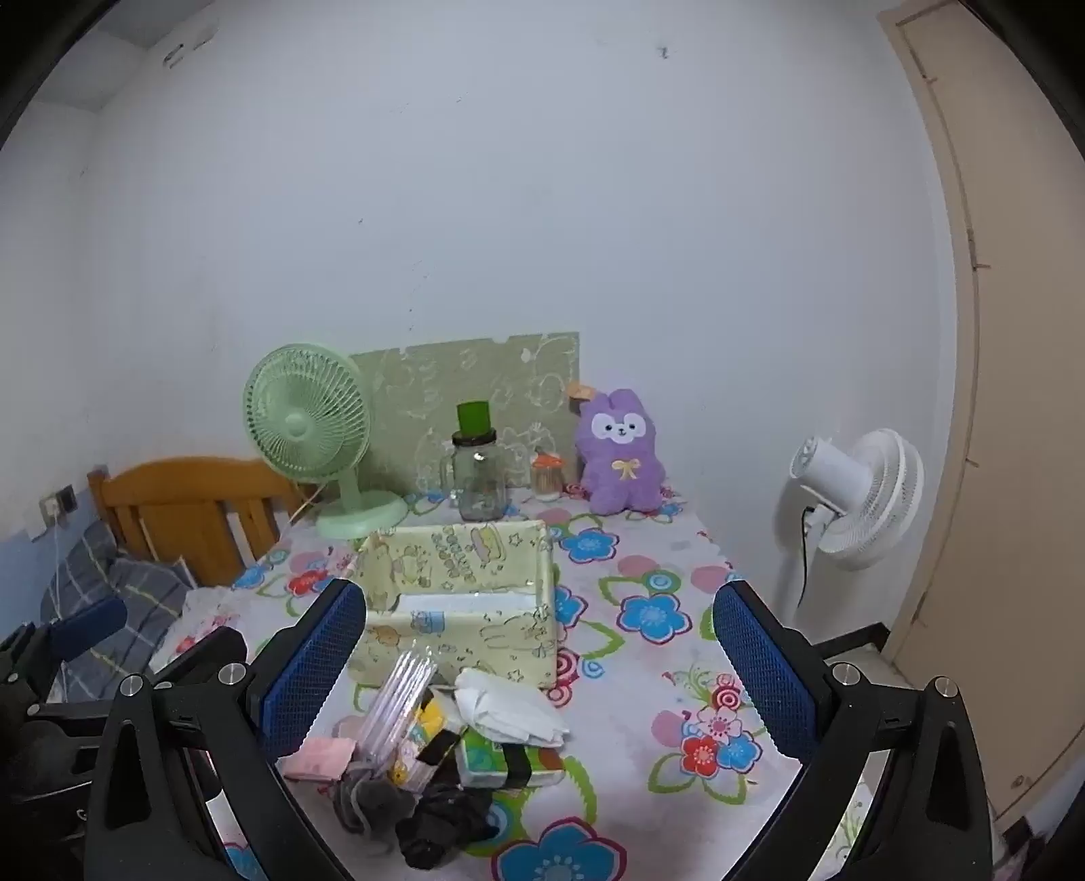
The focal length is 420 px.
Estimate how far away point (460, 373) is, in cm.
72.6
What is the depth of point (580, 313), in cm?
69.4
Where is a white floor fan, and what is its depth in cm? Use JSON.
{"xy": [868, 490], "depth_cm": 58.3}
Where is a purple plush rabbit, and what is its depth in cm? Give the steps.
Pixel: (616, 432)
Opposite edges: (583, 458), (654, 447)
Span in the image = √((654 − 583)² + (458 − 447)²) = 72 px
Physical span ≈ 11.7 cm
Depth = focal length × physical span / span in the image = 420 × 11.7 / 72 = 68.2 cm
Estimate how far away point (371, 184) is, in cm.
59.6
